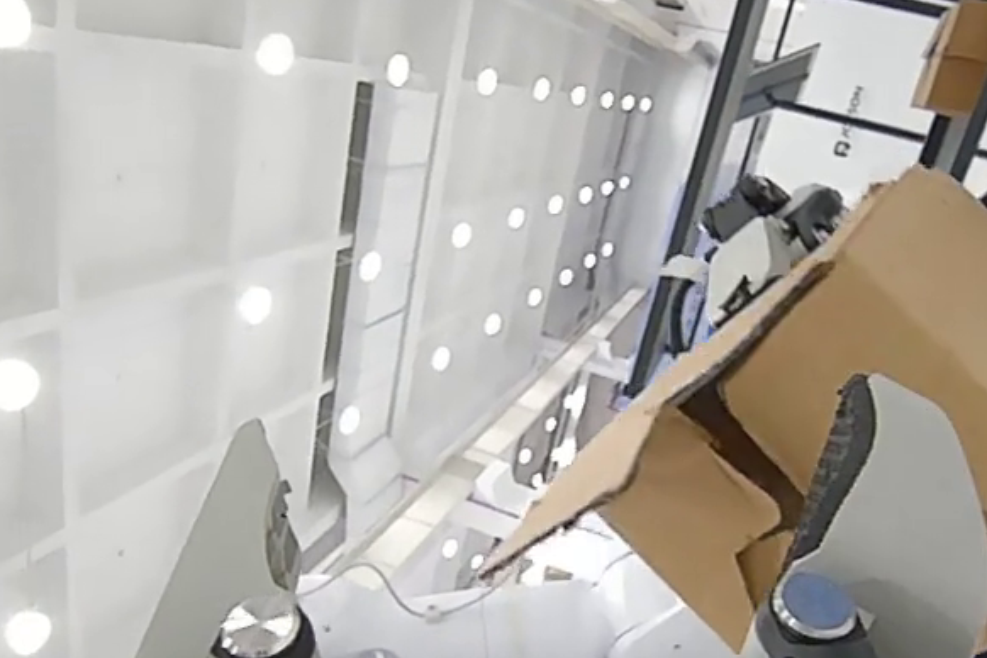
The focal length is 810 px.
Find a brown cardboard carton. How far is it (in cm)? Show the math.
Position in the image: (959, 61)
Edges: (942, 112), (976, 0)
Apparent size = √((976 − 942)² + (112 − 0)²) = 117 px
Physical size ≈ 18.1 cm
Depth = focal length × physical size / apparent size = 810 × 18.1 / 117 = 125.3 cm
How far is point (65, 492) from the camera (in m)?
3.860
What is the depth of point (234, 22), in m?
3.876
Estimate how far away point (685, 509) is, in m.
0.177
